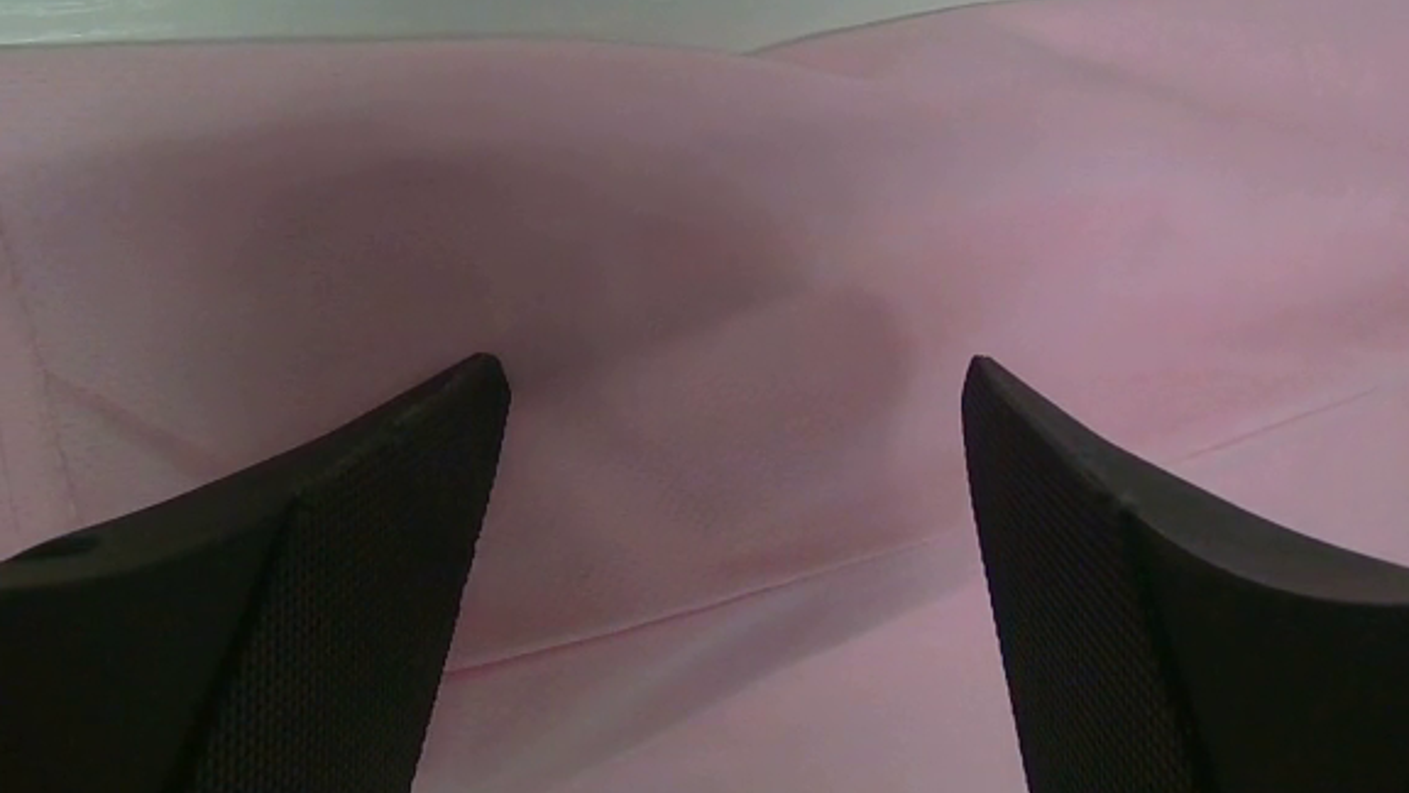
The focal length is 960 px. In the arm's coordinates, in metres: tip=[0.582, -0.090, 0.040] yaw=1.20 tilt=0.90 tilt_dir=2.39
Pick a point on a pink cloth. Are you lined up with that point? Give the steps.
Pink cloth: at (1241, 211)
Where the gripper would land if it went straight down: (680, 351)
Offset right in the picture ~ 0.137 m
Offset up in the picture ~ 0.024 m
Picture right, in the arm's axes = (cos(yaw), sin(yaw)) = (cos(1.20), sin(1.20)) = (0.362, 0.932)
Picture up, in the arm's axes = (-sin(yaw), cos(yaw)) = (-0.932, 0.362)
Move = offset right * picture right + offset up * picture up = 0.137 * (0.362, 0.932) + 0.024 * (-0.932, 0.362) = (0.027, 0.136) m
New position = tip + move = (0.582, -0.090) + (0.027, 0.136) = (0.609, 0.046) m
Length of the move = sqrt(0.027**2 + 0.136**2) = 0.139 m
Lined up (within 0.02 m)? 0.139 >= 0.02, so no
